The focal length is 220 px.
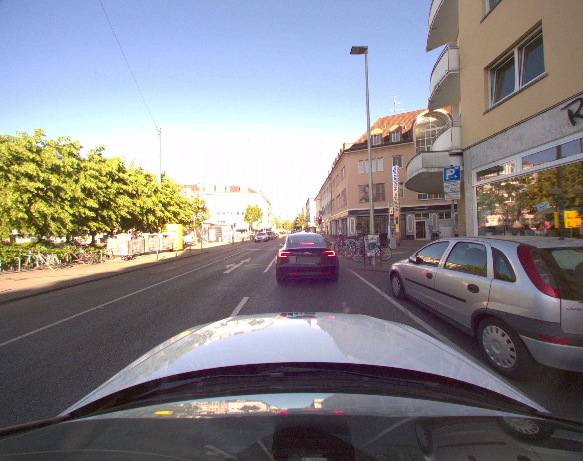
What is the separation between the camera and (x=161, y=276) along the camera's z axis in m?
8.29

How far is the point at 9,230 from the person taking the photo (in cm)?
991

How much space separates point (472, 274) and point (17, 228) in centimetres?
1682

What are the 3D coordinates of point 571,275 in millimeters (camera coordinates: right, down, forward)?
(2728, 450, 2158)

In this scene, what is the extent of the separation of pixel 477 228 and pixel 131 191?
19.6 m

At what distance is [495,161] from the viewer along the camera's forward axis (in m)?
7.25

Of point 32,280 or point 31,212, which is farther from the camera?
point 31,212

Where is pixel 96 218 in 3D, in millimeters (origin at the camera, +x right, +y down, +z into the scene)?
(-12804, -708, 14005)

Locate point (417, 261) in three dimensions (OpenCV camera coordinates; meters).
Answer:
(2.25, 0.58, 4.03)

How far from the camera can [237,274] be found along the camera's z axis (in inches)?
306

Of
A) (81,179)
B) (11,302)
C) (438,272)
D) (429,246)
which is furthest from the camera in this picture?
(81,179)

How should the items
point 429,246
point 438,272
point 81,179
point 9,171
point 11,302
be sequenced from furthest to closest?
point 81,179 > point 9,171 > point 11,302 > point 429,246 > point 438,272

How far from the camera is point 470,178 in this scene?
8251 millimetres

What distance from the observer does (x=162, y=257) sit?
14925 millimetres

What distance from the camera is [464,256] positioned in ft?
9.50

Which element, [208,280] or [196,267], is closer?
[208,280]

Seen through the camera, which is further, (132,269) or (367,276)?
(132,269)

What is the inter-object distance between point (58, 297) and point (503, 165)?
15.2 metres

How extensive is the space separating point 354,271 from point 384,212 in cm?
2012

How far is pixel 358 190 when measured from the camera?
2694cm

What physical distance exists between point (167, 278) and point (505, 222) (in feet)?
38.1

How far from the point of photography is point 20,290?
6.69 meters

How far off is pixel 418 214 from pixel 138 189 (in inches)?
1109
